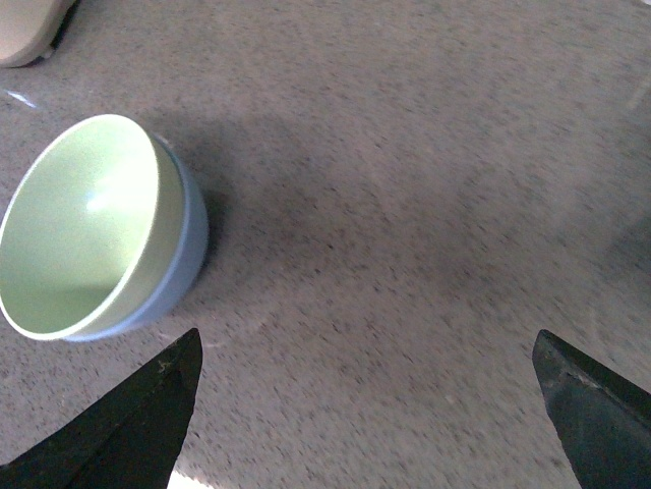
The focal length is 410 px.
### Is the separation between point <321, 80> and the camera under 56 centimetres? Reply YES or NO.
YES.

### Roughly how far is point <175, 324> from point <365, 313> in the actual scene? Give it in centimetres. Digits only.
13.5

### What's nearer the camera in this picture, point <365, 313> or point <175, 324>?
point <365, 313>

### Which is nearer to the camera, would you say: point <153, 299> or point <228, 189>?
point <153, 299>

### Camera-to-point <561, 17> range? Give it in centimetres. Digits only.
25.3

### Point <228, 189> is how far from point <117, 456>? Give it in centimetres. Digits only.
24.8

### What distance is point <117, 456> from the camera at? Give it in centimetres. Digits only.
6.5

